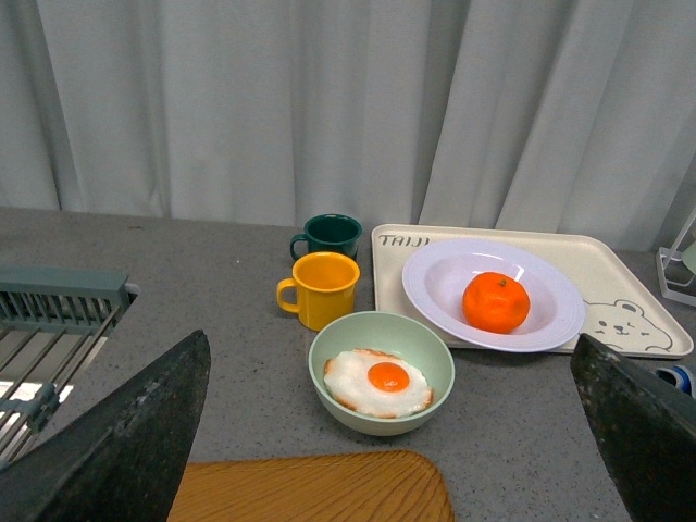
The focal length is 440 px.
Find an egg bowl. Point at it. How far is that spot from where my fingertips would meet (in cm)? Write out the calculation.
Where the fingertips would meet: at (391, 346), depth ≈ 10.2 cm
Egg bowl: at (381, 375), depth ≈ 42.7 cm
Ahead = object depth − fingertip depth = 42.7 − 10.2 = 32.5 cm
Right of the fingertips ≈ 2.3 cm
Down from the fingertips ≈ 8.8 cm
Distance = √(ahead² + right² + down²) = √(32.5² + 2.3² + 8.8²) = 33.7 cm
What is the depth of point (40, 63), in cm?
61.1
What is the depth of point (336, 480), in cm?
35.0
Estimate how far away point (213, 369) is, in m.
0.458
